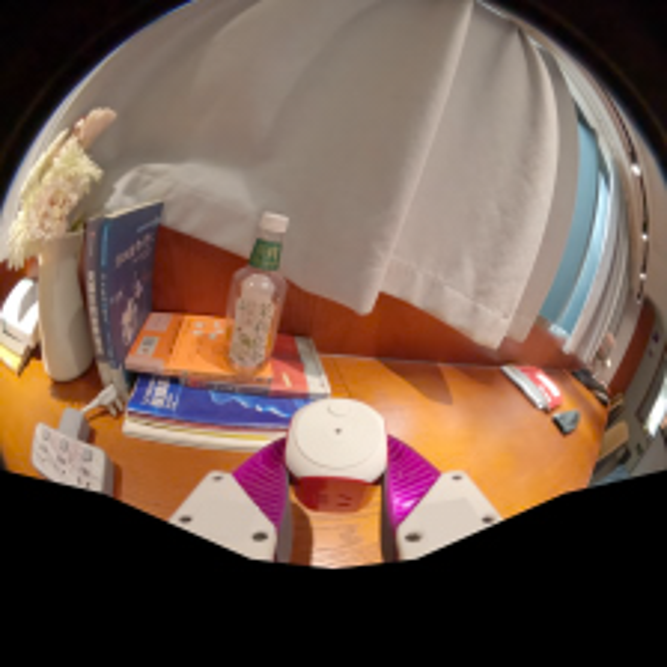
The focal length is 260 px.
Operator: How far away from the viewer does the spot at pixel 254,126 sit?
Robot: That's 29.2 cm.
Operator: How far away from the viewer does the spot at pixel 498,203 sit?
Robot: That's 35.0 cm.
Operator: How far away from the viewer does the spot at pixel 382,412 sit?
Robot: That's 42.9 cm.
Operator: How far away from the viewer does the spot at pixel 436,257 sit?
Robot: That's 43.5 cm.
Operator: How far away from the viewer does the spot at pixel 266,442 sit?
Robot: That's 29.4 cm.
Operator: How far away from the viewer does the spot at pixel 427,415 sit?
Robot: That's 45.5 cm.
